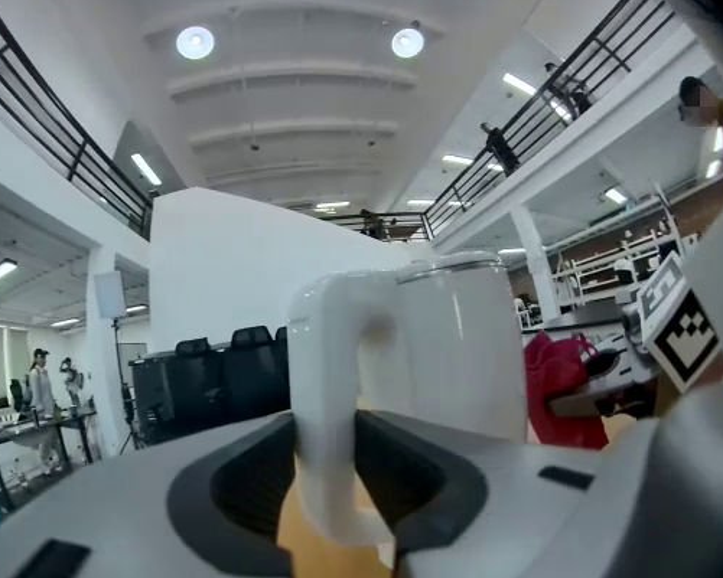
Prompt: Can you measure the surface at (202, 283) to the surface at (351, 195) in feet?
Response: 24.4 feet

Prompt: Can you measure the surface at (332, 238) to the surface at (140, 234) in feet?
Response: 10.4 feet

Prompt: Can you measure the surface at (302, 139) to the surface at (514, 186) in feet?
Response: 17.6 feet

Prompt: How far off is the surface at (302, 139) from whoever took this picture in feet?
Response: 17.9 feet

